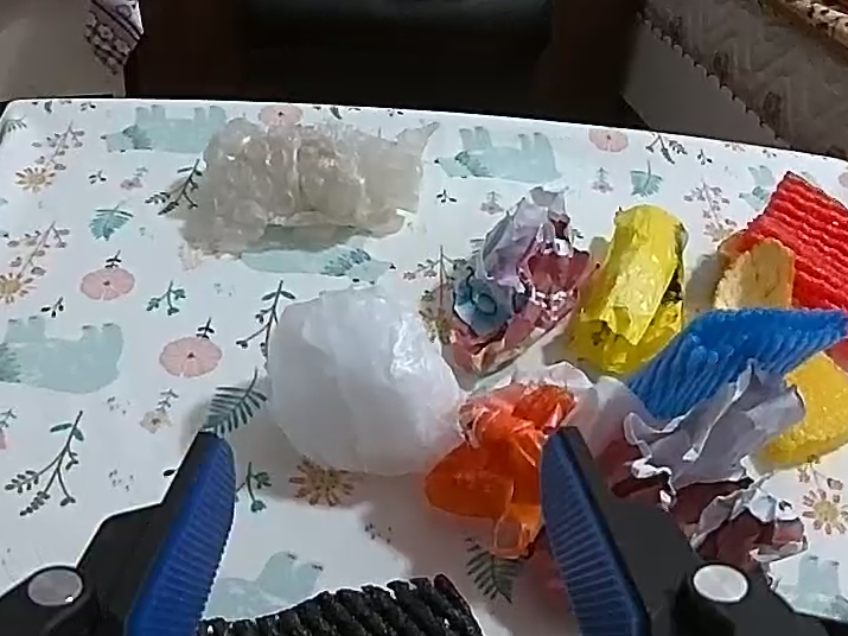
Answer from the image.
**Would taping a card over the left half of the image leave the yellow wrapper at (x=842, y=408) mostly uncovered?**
yes

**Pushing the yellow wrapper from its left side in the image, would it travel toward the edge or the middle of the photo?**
the edge

